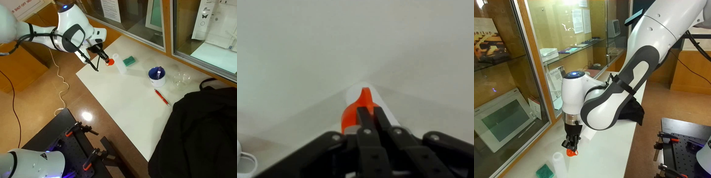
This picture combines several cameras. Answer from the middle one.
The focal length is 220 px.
camera-to-red lid @ (x=349, y=114) distance = 19.1 centimetres
more remote of pixel (x=417, y=154) and the bottle @ (x=354, y=93) = the bottle @ (x=354, y=93)
dist the red lid @ (x=349, y=114) to pixel (x=367, y=1) = 20.5 centimetres
pixel (x=463, y=0) distance from viewpoint = 35.9 centimetres
farther-by pixel (x=432, y=123) vs pixel (x=396, y=137) = 32.3 centimetres
pixel (x=367, y=1) depth (from camera) = 33.1 centimetres
pixel (x=332, y=86) z distance from camera = 37.4 centimetres
range to pixel (x=366, y=50) = 36.0 centimetres
